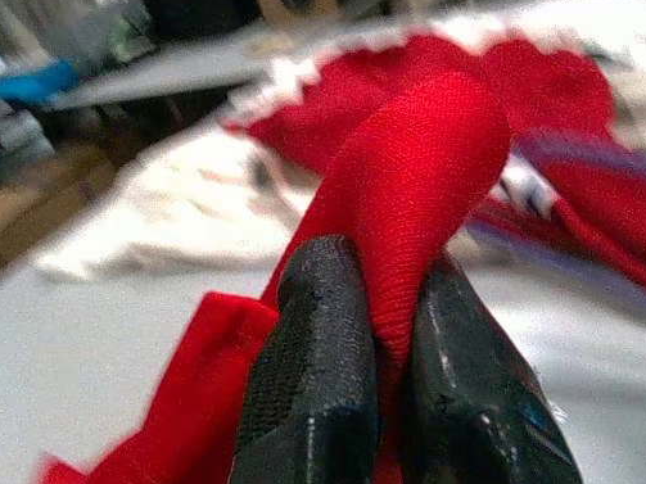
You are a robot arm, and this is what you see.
the point at (492, 166) distance from lens - 82 mm
depth reading for the crumpled red cotton shirt near (409, 175) - 76 mm
estimated 3D distance, the crumpled red cotton shirt near (409, 175) to the point at (465, 90) - 19 mm
the point at (524, 49) to the point at (344, 161) dist - 423 mm
